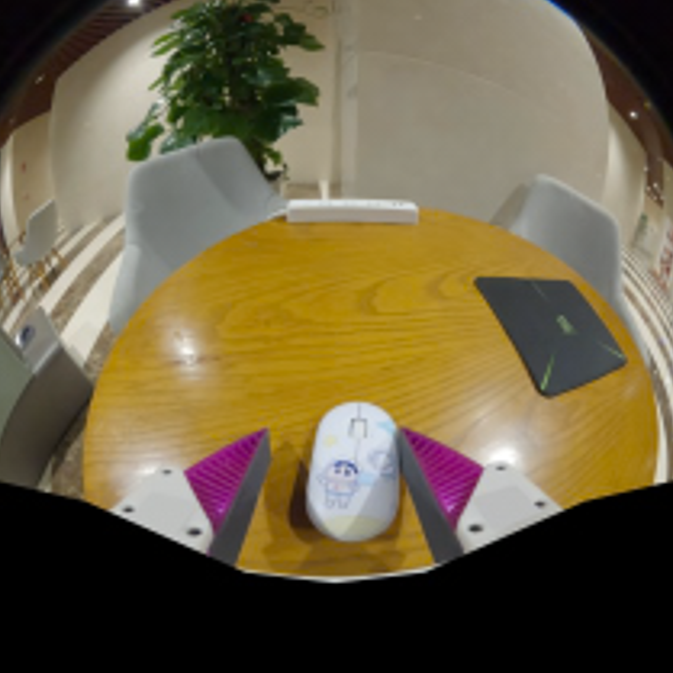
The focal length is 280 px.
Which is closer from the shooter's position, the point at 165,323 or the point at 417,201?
the point at 165,323

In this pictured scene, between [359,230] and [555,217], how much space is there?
886 millimetres

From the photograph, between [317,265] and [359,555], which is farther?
[317,265]

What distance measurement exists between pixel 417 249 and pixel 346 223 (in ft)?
0.449

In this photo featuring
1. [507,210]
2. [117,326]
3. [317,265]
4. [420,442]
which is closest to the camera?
[420,442]

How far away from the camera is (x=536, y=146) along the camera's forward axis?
69.3 centimetres

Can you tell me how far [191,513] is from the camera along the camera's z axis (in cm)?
7.1

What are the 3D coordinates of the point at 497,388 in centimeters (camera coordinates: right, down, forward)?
(15.3, 5.0, 23.3)

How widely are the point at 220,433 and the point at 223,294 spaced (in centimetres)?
18.3

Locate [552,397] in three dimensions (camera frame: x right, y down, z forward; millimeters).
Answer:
(222, 65, 221)

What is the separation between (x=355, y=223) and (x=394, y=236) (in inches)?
3.00

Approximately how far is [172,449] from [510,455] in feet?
0.914

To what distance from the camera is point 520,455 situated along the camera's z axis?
18.4 cm

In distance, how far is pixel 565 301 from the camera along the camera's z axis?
33.0 centimetres

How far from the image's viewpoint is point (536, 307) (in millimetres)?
316

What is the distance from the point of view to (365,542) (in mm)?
149

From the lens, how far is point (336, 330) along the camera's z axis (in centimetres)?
28.5

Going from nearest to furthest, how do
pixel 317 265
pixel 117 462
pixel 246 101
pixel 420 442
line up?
pixel 420 442 < pixel 117 462 < pixel 317 265 < pixel 246 101

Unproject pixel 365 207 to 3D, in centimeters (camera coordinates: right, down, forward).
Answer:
(5.1, -22.5, 45.6)

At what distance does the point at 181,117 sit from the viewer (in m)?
0.774

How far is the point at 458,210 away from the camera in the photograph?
934mm

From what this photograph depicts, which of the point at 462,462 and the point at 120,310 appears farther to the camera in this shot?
the point at 120,310

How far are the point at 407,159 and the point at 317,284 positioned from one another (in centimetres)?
74.0
